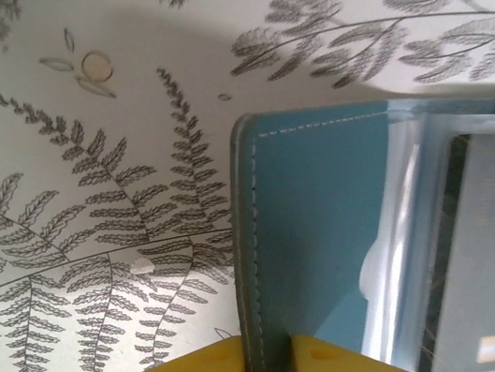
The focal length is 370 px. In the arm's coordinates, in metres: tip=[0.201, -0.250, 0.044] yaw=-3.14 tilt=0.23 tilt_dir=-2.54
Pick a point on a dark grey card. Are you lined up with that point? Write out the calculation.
Dark grey card: pixel (494, 264)
Where the gripper would land: (270, 351)
Gap right in the image ~ 0.078 m
Gap up in the image ~ 0.009 m
Image right, in the arm's axes = (cos(yaw), sin(yaw)) = (cos(-3.14), sin(-3.14)) = (-1.000, -0.002)
Image up, in the arm's axes = (-sin(yaw), cos(yaw)) = (0.002, -1.000)
Move = gap right * image right + gap up * image up = 0.078 * (-1.000, -0.002) + 0.009 * (0.002, -1.000) = (-0.078, -0.009) m
New position = tip + move = (0.201, -0.250) + (-0.078, -0.009) = (0.123, -0.259) m
Length of the move = sqrt((-0.078)**2 + (-0.009)**2) = 0.079 m
Lined up (within 0.02 m)? 0.079 >= 0.02, so no
